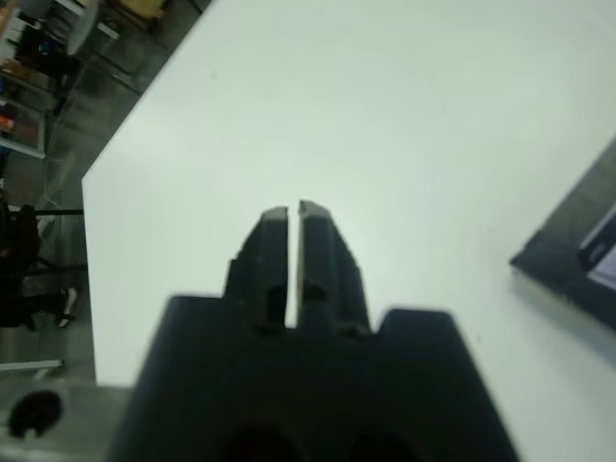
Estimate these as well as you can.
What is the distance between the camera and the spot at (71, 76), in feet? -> 9.5 ft
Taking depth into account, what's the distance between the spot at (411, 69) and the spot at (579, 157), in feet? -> 0.4 ft
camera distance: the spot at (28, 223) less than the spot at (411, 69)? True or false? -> false
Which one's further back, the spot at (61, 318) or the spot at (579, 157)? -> the spot at (61, 318)
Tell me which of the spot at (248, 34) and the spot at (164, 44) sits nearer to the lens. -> the spot at (248, 34)
